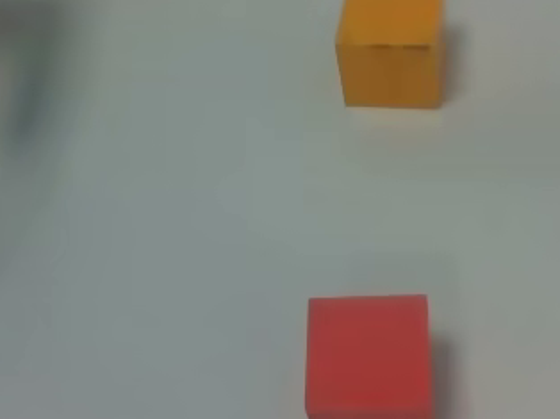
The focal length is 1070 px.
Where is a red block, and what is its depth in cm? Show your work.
Pixel: (371, 373)
Opposite edges: (304, 378), (433, 374)
Size in pixels = sqrt((433 - 304)^2 + (378 - 374)^2) = 129 px
Actual size ≈ 4.1 cm
Distance = focal length * actual size / size in pixels = 1070 * 4.1 / 129 = 34.0 cm
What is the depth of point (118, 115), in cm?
49.4
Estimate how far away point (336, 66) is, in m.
0.487
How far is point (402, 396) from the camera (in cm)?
34.2
